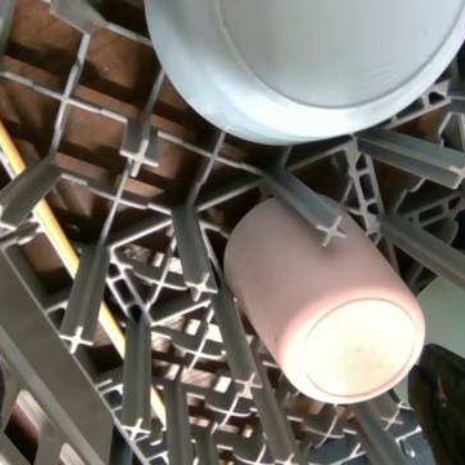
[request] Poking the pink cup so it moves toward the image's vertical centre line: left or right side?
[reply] right
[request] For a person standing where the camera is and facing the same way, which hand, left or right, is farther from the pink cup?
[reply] left
